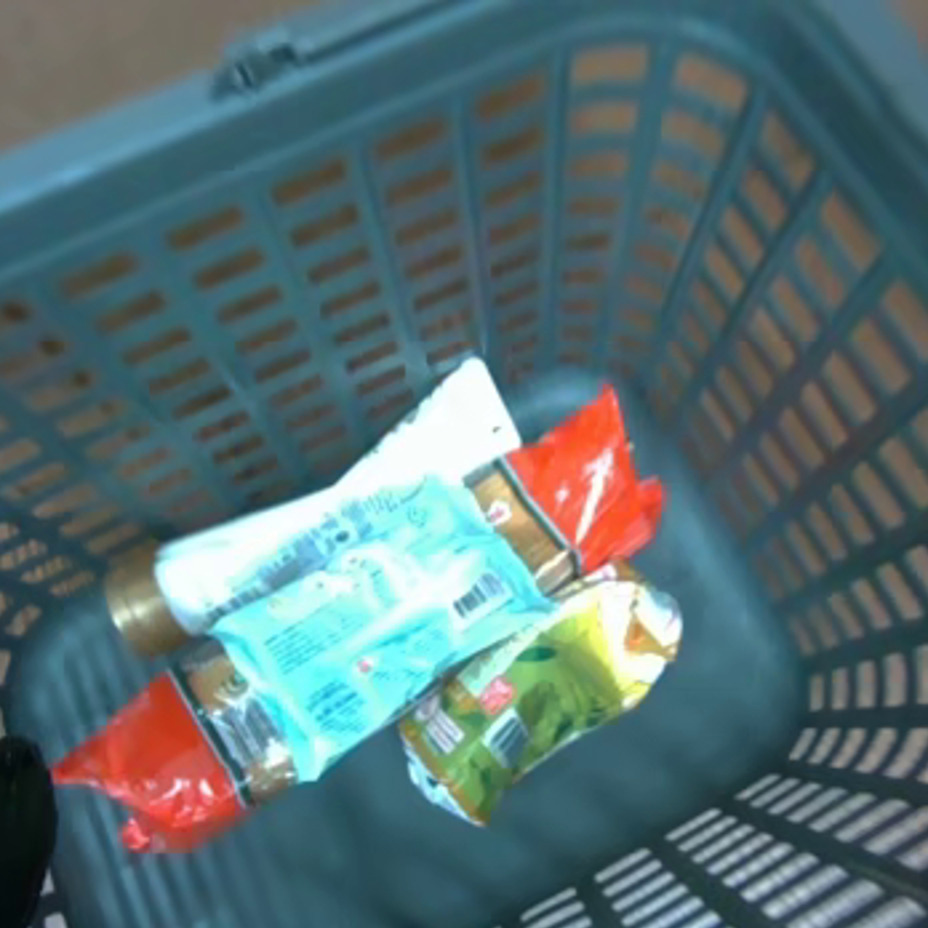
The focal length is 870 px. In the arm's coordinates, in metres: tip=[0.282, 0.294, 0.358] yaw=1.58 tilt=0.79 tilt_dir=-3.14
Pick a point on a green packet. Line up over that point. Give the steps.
Green packet: pixel (572, 670)
Going straight down, the gripper lands at: (487, 787)
Gap right in the image: about 0.037 m
Gap up in the image: about 0.049 m
Image right, in the arm's axes = (cos(yaw), sin(yaw)) = (cos(1.58), sin(1.58)) = (-0.009, 1.000)
Image up, in the arm's axes = (-sin(yaw), cos(yaw)) = (-1.000, -0.009)
Move = gap right * image right + gap up * image up = 0.037 * (-0.009, 1.000) + 0.049 * (-1.000, -0.009) = (-0.049, 0.037) m
New position = tip + move = (0.282, 0.294) + (-0.049, 0.037) = (0.233, 0.331) m
Distance to move = sqrt((-0.049)^2 + 0.037^2) = 0.061 m
Lined up before moving (within 0.02 m)? 0.061 >= 0.02, so no
